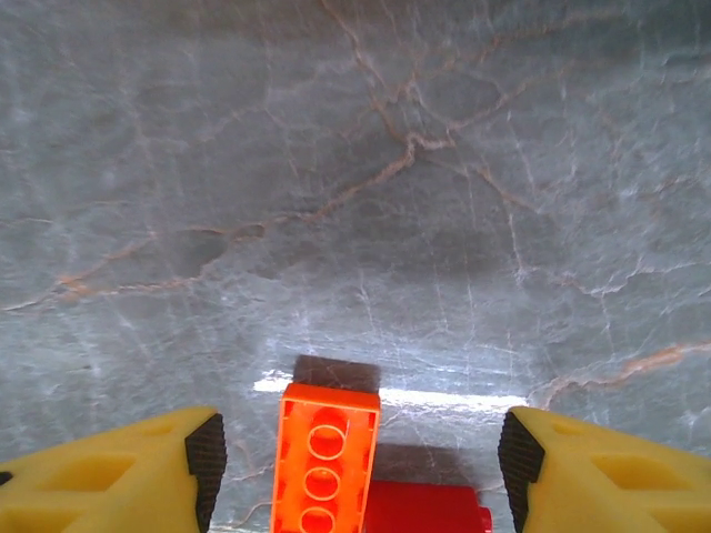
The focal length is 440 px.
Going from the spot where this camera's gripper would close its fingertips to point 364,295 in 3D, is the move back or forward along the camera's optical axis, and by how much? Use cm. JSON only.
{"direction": "forward", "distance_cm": 4.9}

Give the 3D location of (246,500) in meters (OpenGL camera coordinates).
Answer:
(-0.043, -0.089, -0.162)

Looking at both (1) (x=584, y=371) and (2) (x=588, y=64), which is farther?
(1) (x=584, y=371)

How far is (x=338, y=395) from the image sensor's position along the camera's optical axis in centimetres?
14.0

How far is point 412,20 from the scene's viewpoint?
0.124 meters

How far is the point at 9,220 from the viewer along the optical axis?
0.470 feet

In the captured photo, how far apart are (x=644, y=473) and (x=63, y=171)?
0.170 m

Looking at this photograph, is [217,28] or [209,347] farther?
[209,347]

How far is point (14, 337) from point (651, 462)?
7.43 inches

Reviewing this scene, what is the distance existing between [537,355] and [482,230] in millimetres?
47

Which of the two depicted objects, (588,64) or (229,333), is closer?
(588,64)

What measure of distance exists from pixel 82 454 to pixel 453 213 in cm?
11.0

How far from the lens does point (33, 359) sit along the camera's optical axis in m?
0.154

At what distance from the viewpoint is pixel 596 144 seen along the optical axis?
5.08 inches

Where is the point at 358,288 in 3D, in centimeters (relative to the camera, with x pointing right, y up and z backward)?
(-0.1, -0.8, -14.2)

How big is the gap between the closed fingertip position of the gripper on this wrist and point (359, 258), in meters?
0.060

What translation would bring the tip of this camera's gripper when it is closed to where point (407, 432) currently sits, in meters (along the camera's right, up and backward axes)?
(0.016, -0.025, -0.059)

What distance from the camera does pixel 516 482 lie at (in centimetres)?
8.5

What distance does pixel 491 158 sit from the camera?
13.1 cm

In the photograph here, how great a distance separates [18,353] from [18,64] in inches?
3.83

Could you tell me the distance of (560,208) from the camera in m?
0.134

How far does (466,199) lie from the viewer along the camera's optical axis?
13.4 cm

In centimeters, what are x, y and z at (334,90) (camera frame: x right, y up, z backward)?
(-0.8, 5.2, -13.0)

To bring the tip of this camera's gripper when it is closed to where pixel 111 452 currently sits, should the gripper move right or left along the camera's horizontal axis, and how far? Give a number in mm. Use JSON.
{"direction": "left", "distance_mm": 41}

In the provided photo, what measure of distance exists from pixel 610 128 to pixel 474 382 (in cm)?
9.0
